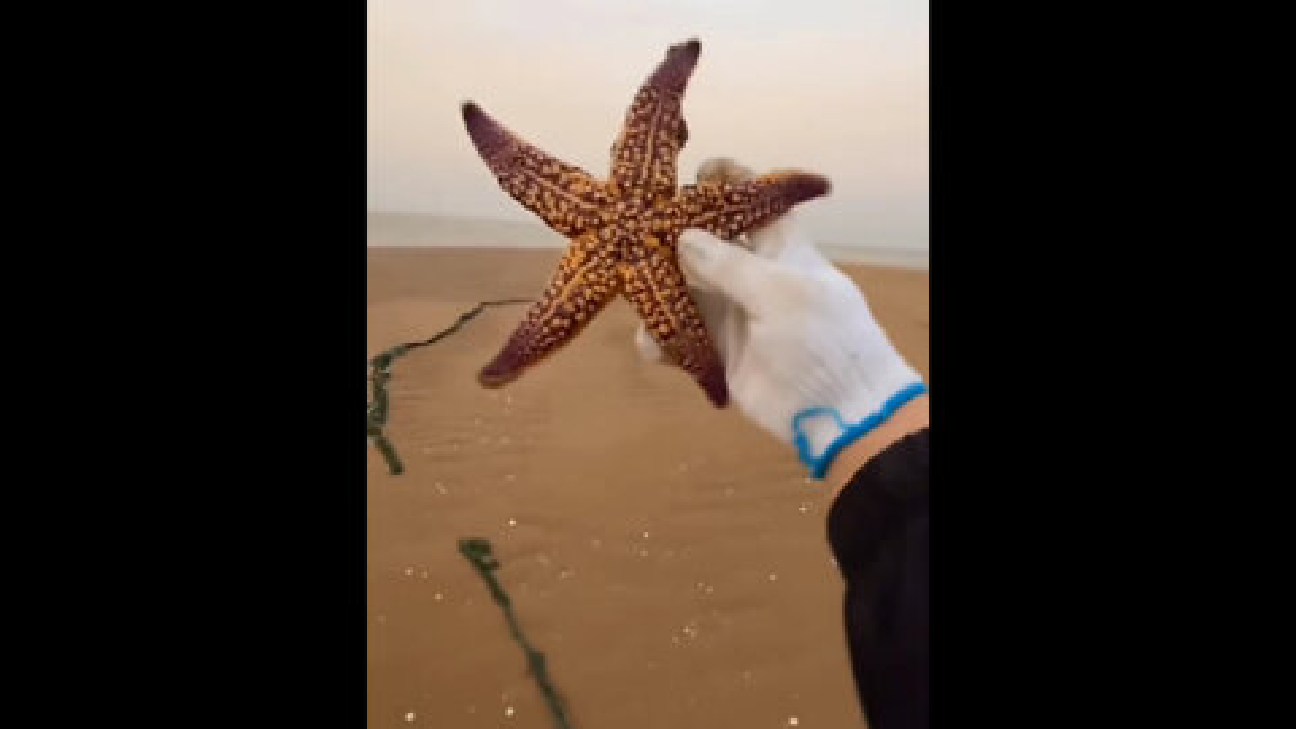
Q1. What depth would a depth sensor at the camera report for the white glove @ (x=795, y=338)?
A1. 53.5 centimetres.

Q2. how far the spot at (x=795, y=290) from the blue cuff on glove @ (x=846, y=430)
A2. 8.3 centimetres.

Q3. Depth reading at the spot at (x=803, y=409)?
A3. 53.4 centimetres.

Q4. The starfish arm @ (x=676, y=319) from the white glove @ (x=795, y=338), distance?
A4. 6.5 centimetres.

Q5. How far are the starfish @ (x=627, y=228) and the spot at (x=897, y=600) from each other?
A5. 23.4 centimetres.

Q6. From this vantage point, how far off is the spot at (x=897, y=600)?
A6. 44.6 centimetres.

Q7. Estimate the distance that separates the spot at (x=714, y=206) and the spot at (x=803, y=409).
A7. 12.1 centimetres.

